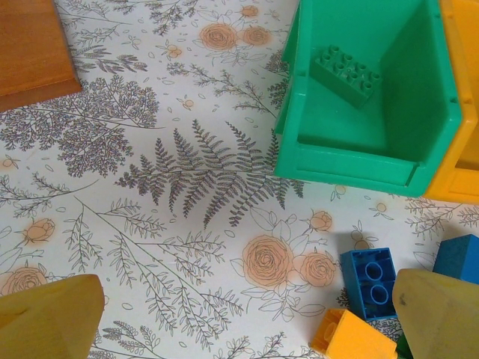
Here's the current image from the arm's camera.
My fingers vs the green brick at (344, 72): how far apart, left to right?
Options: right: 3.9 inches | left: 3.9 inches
right: 3.9 inches
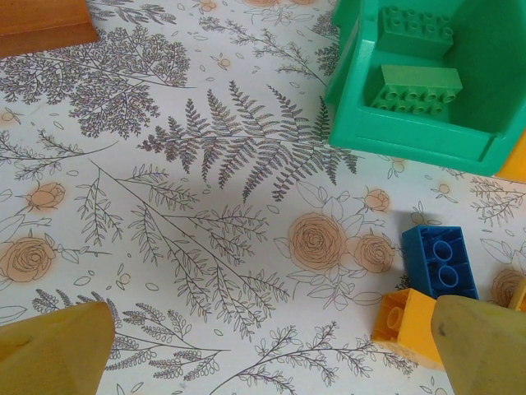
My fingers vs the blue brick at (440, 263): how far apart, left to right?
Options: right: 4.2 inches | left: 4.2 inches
right: 4.2 inches
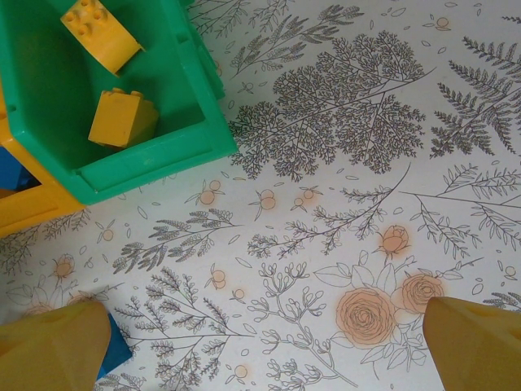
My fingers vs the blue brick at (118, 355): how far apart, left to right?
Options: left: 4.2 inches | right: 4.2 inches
left: 4.2 inches
